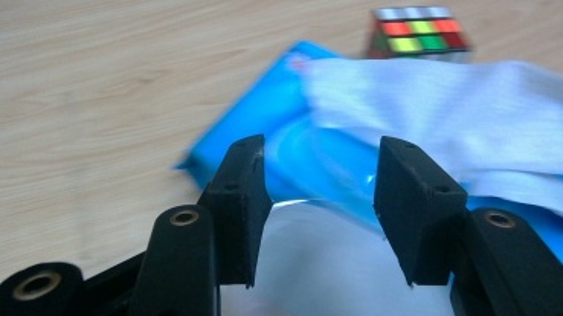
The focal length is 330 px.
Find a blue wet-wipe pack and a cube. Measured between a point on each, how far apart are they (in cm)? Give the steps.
Blue wet-wipe pack: at (321, 162), depth ≈ 22.8 cm
Cube: at (415, 32), depth ≈ 23.9 cm
Offset in the image plane ≈ 11.7 cm
Depth offset = 23.9 − 22.8 = 1.1 cm
Distance = √(offset in the image plane² + depth offset²) = √(11.7² + 1.1²) = 11.8 cm
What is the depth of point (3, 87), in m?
0.276
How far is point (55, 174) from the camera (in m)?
0.228
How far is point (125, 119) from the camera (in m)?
0.257
